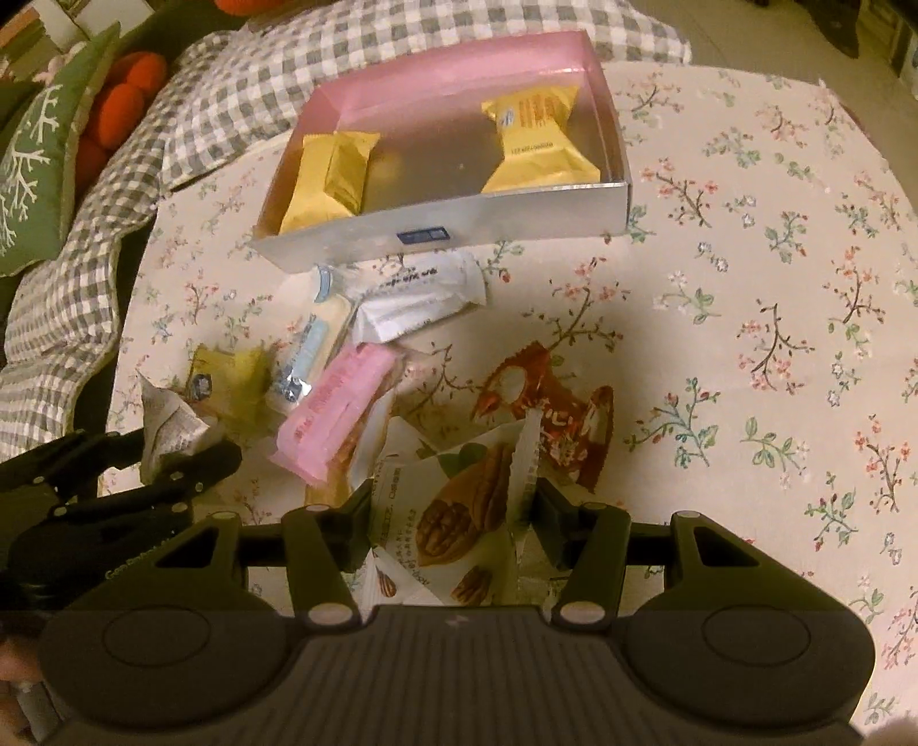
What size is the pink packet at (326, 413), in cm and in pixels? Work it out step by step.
Physical span ≈ 8.3 cm
Edges: (292, 472), (367, 343)
Apparent span = sqrt((367 - 292)^2 + (472 - 343)^2) = 149 px
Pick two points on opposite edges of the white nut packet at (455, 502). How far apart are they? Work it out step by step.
Physical span ≈ 4.4 cm
Edges: (373, 490), (528, 513)
Apparent span = sqrt((528 - 373)^2 + (513 - 490)^2) = 157 px
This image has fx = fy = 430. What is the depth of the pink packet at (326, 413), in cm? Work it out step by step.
Depth = focal length * physical span / apparent span = 430 * 8.3 / 149 = 24.0 cm
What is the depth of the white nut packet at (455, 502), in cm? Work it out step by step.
Depth = focal length * physical span / apparent span = 430 * 4.4 / 157 = 12.1 cm
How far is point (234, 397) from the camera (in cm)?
25.8
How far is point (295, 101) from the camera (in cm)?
34.3
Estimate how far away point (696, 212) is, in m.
0.224
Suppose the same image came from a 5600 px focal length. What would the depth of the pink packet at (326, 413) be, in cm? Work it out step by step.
Depth = focal length * physical span / apparent span = 5600 * 8.3 / 149 = 311.9 cm
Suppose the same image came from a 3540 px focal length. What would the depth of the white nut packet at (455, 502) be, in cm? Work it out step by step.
Depth = focal length * physical span / apparent span = 3540 * 4.4 / 157 = 99.2 cm
